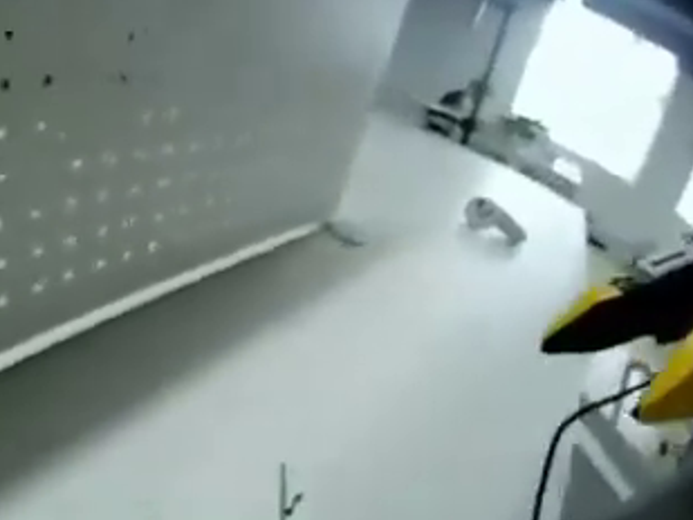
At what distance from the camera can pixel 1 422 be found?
208mm

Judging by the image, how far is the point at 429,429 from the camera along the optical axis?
336 millimetres

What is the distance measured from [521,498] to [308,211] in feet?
1.260

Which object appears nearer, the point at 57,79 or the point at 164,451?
the point at 57,79

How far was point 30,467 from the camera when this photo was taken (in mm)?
194

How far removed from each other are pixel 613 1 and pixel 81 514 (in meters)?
5.690

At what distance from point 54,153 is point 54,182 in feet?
0.060

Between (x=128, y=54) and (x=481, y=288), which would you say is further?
(x=481, y=288)

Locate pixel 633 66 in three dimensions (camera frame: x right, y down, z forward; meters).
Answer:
(3.116, -2.162, 4.144)

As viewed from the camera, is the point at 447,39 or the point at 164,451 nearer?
the point at 164,451

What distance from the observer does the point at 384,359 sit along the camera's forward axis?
0.398 metres

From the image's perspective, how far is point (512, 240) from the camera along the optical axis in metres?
0.871

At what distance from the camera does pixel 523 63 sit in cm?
463.1

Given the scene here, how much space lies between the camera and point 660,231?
4.307 m

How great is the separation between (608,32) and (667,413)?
555.2cm

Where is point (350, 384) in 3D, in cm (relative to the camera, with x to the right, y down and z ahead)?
(0.4, 9.3, 35.2)

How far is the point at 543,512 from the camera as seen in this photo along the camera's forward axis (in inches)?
11.55
